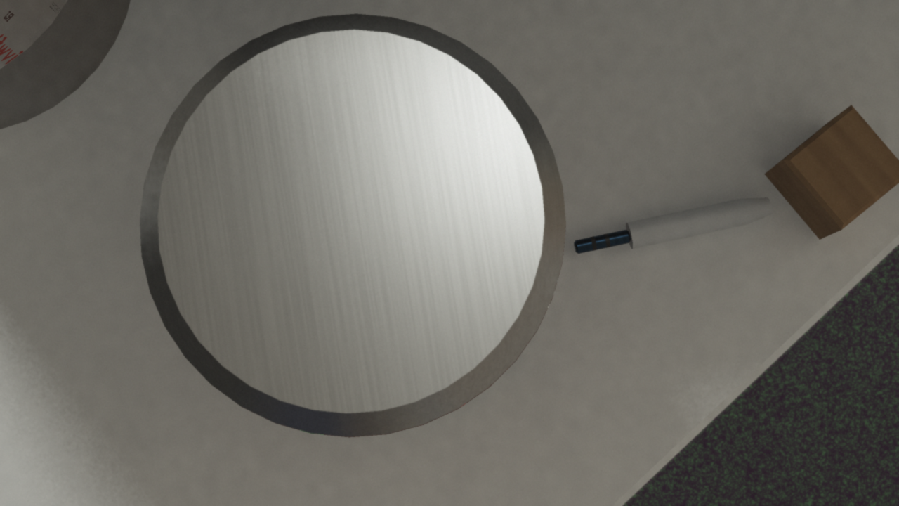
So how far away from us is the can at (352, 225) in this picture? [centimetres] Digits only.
22.8

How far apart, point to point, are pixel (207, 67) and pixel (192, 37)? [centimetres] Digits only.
0.9

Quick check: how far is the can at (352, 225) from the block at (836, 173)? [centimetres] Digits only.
14.2

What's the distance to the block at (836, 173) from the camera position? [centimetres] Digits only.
31.8

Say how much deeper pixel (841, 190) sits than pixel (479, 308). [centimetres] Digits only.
9.1

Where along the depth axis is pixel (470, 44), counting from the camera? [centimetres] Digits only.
34.4

